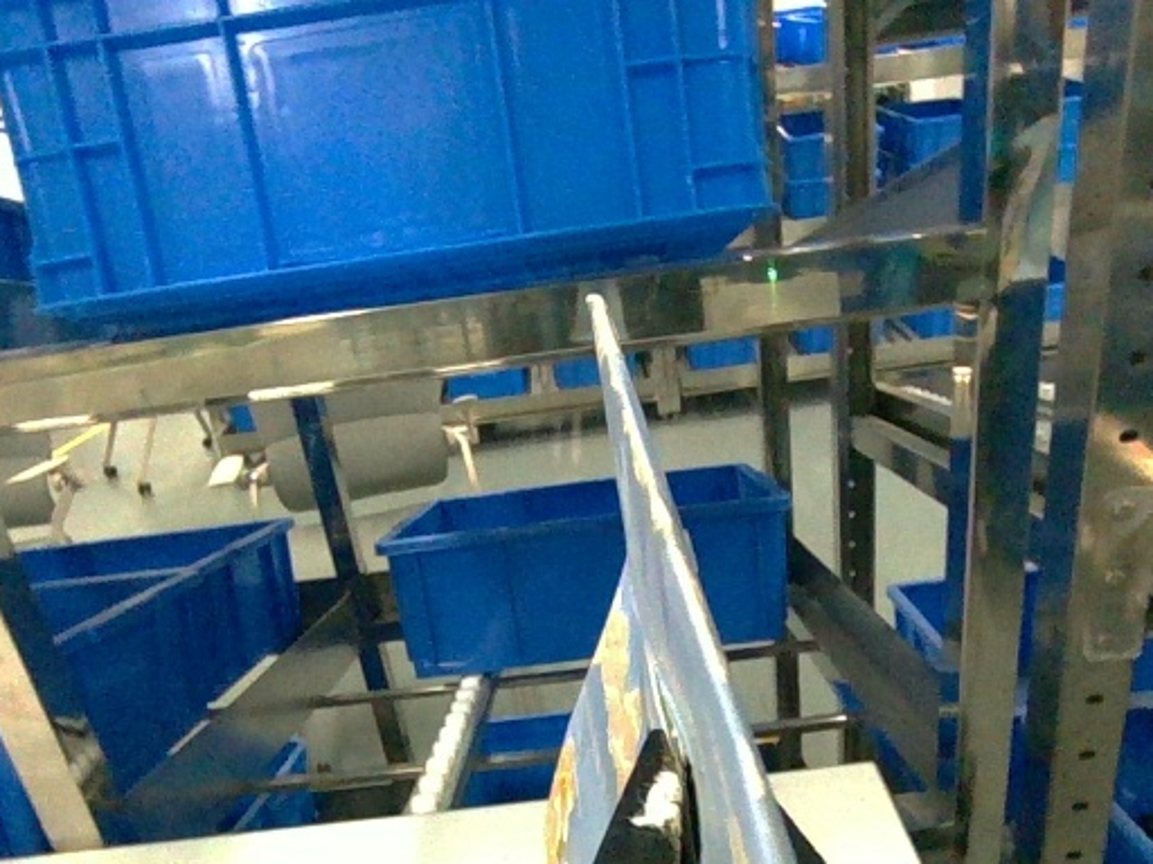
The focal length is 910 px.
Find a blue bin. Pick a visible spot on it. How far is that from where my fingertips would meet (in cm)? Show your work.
Where the fingertips would meet: pixel (678, 762), depth ≈ 10.0 cm
Blue bin: pixel (230, 163), depth ≈ 47.5 cm
Ahead = object depth - fingertip depth = 47.5 - 10.0 = 37.5 cm
Right of the fingertips ≈ -20.4 cm
Down from the fingertips ≈ -23.2 cm
Straight-line distance = √(ahead² + right² + down²) = √(37.5² + (-20.4)² + (-23.2)²) = 48.6 cm
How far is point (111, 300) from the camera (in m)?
0.487
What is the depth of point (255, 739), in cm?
97.7
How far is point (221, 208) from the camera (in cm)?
48.1
